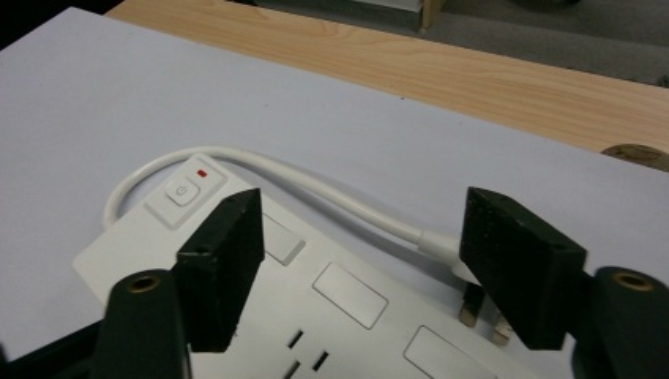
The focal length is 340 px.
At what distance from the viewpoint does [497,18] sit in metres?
1.33

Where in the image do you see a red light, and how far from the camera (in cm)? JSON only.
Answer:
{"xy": [202, 174], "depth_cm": 18.4}

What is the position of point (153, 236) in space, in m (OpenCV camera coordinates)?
(-0.088, 0.023, 0.167)

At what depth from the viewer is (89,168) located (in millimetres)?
238

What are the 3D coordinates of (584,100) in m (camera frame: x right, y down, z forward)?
(0.179, -0.064, 0.244)

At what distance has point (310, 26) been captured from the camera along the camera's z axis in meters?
0.34

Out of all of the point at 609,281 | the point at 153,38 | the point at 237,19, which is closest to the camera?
the point at 609,281

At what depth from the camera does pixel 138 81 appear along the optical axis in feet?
0.95

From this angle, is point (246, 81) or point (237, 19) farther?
point (237, 19)

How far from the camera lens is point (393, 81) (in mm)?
279

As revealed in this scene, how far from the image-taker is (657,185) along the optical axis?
0.578 feet

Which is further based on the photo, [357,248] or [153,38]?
[153,38]

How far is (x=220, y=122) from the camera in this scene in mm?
246

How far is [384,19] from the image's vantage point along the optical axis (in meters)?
1.38

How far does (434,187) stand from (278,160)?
97mm

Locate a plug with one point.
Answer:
[466, 273]

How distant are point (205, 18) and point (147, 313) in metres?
0.40

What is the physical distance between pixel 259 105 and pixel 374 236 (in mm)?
135

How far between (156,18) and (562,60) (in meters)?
1.25
